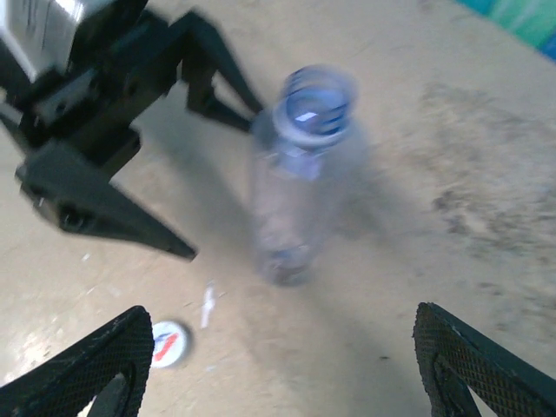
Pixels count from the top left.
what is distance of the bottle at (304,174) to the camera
15.4 cm
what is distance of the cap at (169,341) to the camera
24.7 cm
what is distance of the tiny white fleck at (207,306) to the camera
26.9 cm
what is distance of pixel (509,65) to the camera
45.5 cm
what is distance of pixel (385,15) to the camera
49.0 cm
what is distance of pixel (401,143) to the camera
37.0 cm
